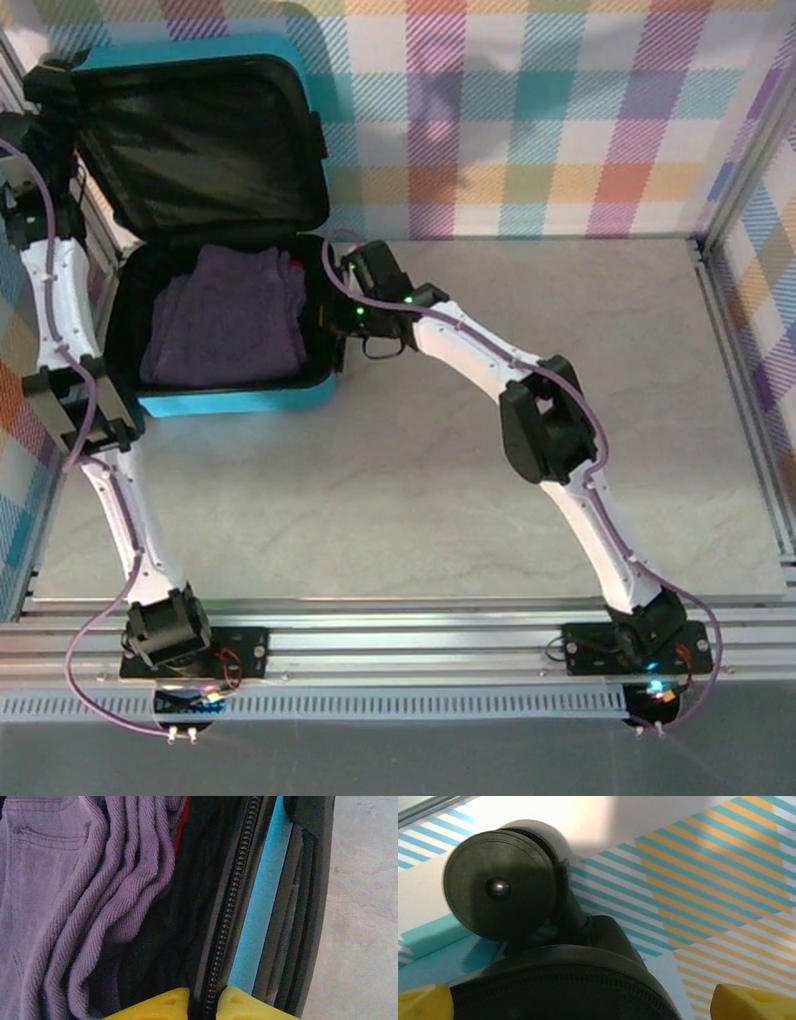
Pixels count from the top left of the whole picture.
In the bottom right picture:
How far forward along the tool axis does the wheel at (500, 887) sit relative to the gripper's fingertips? 6.4 centimetres
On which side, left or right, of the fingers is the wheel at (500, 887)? left
